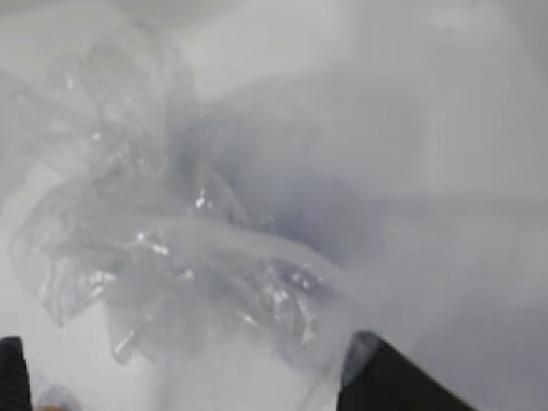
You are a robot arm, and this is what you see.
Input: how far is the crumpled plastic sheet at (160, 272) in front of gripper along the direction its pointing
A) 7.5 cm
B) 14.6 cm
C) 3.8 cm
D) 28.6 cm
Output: C)
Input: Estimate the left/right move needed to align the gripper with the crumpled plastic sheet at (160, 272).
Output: left: 0.5 cm
